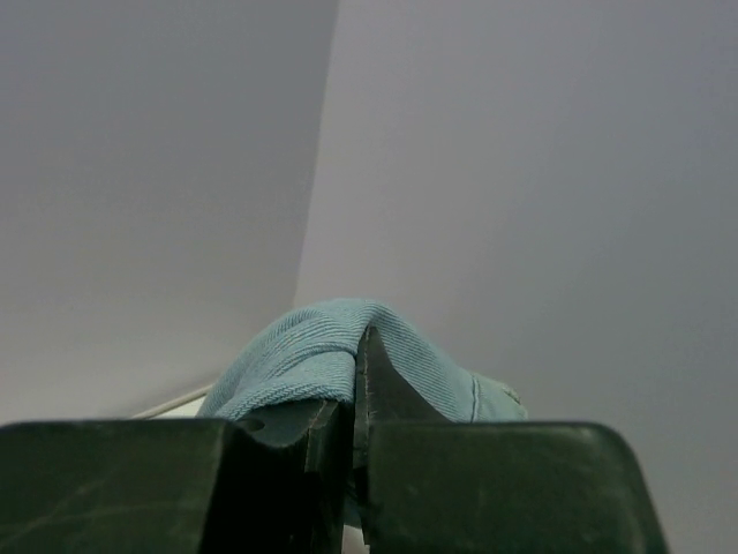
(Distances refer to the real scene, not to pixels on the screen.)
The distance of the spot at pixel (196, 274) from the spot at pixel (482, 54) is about 40 cm.
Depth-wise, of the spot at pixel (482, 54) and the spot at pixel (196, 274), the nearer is the spot at pixel (482, 54).
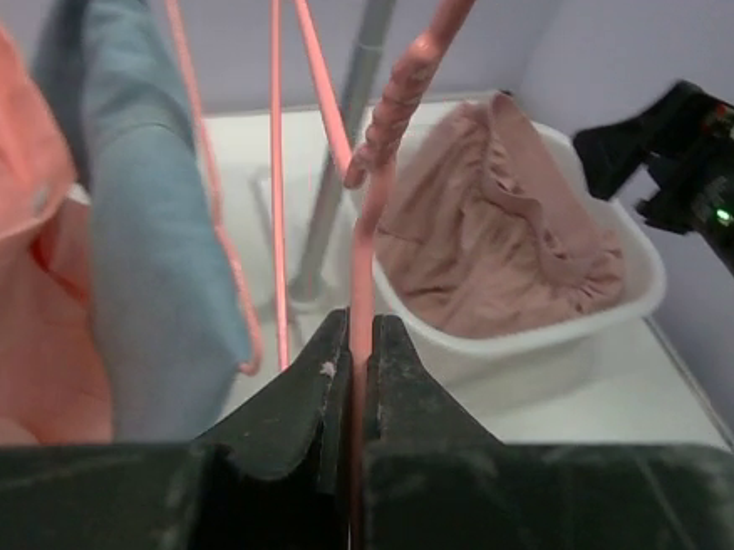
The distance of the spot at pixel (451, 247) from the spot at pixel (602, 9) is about 46 cm.
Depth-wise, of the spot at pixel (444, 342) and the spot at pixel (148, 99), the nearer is the spot at pixel (148, 99).
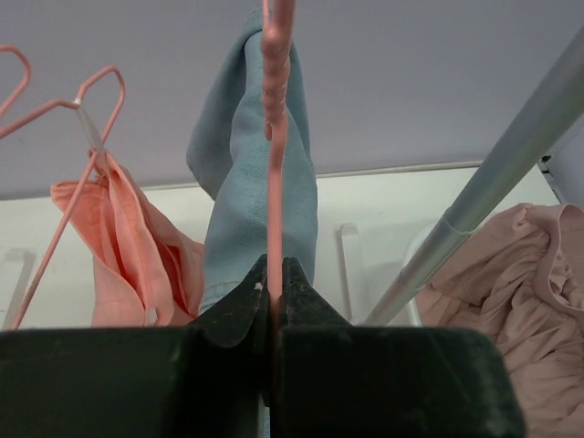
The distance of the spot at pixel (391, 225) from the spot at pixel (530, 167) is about 47 cm.
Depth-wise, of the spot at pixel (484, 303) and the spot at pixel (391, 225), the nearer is the spot at pixel (484, 303).
